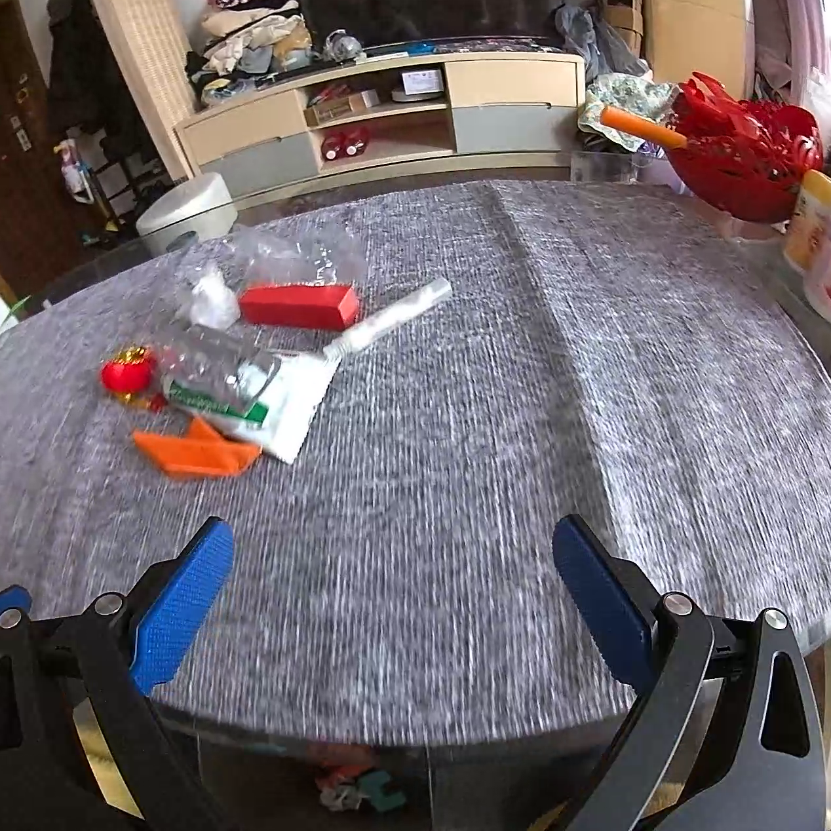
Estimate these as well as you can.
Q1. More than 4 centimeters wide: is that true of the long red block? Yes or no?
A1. no

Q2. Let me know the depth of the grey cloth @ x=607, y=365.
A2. 18.6 centimeters

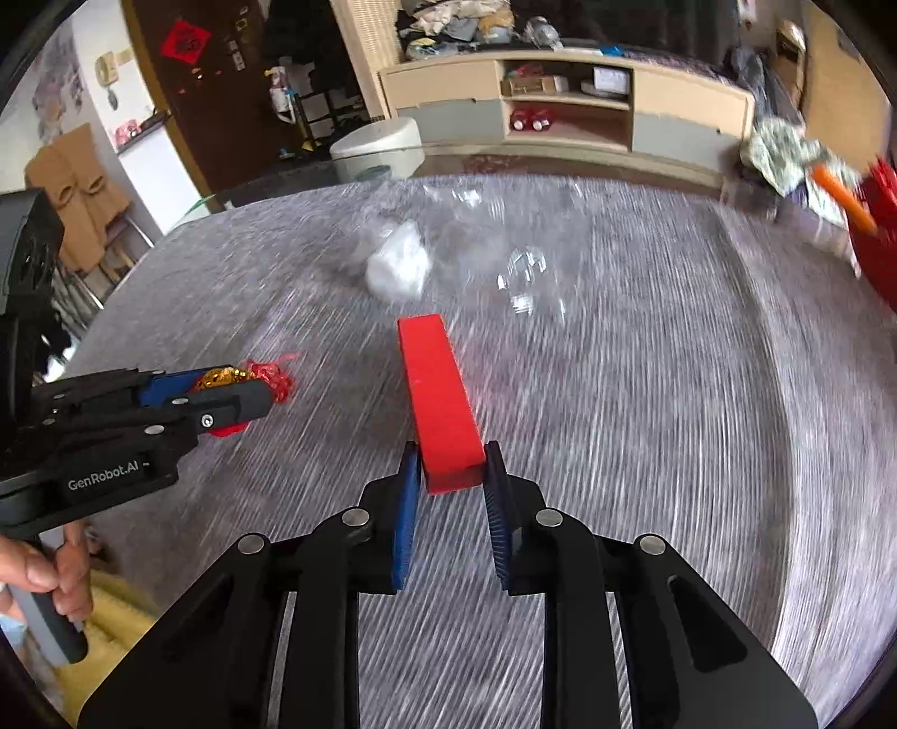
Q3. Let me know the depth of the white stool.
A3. 95.7 centimeters

